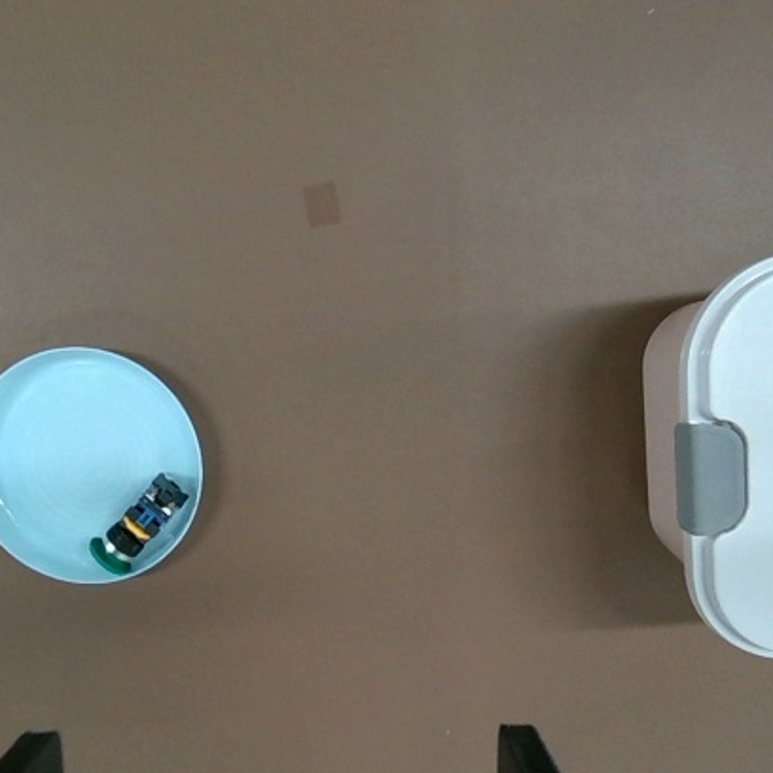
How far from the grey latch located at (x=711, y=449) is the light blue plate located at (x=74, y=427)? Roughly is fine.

44 cm

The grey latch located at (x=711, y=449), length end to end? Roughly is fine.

6 cm

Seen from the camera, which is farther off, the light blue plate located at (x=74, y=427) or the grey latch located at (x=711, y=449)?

the light blue plate

